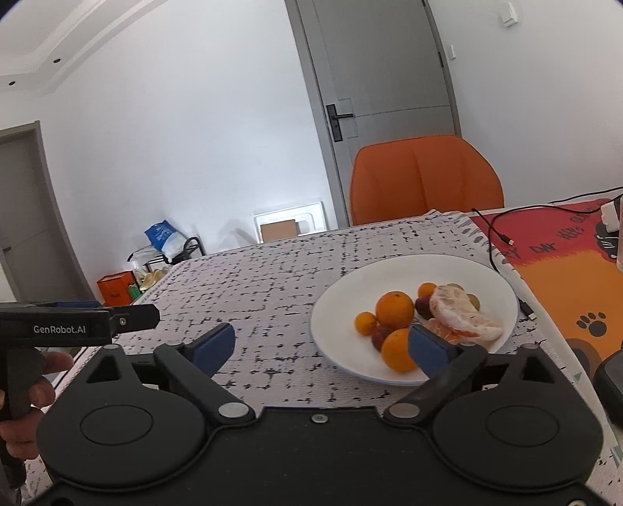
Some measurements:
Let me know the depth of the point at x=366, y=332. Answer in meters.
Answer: It's about 0.282 m away.
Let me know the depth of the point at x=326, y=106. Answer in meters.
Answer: It's about 1.563 m away.
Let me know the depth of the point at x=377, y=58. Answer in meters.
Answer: It's about 1.410 m away.
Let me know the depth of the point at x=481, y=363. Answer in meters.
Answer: It's about 0.073 m away.
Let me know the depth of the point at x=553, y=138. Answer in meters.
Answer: It's about 0.679 m away.
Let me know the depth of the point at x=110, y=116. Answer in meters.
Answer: It's about 1.636 m away.
